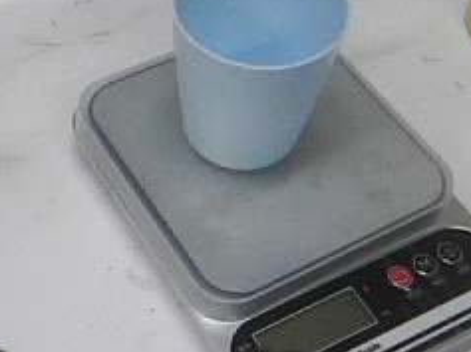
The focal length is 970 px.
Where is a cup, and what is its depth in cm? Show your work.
Position in the image: (263, 12)
Edges: (175, 57), (334, 57)
Size in the image = 334 − 175 = 159 px
Physical size ≈ 6.6 cm
Distance = focal length × physical size ÷ size in the image = 970 × 6.6 ÷ 159 = 40.3 cm
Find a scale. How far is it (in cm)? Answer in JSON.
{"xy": [336, 255], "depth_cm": 43.7}
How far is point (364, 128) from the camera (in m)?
0.479
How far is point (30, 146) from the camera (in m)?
0.516
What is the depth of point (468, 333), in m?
0.435
